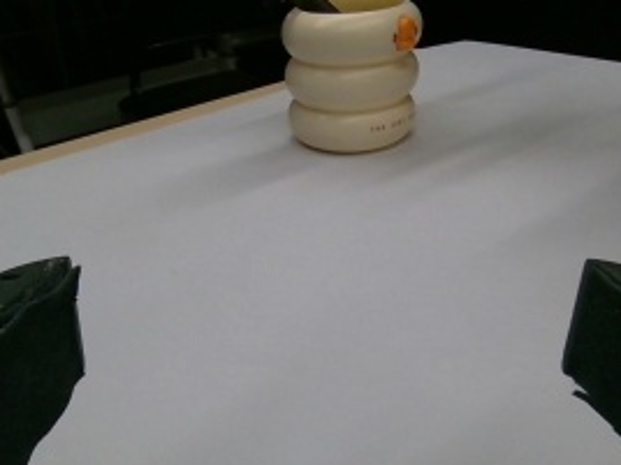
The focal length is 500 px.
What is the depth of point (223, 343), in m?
0.23
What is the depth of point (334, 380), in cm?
21.0
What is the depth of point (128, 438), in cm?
19.2
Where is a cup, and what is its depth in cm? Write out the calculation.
Location: (351, 75)
Edge pixels: (286, 75), (418, 75)
Span in pixels = 418 - 286 = 132 px
True span ~ 9.8 cm
Distance = focal length * true span / span in pixels = 500 * 9.8 / 132 = 37.1 cm
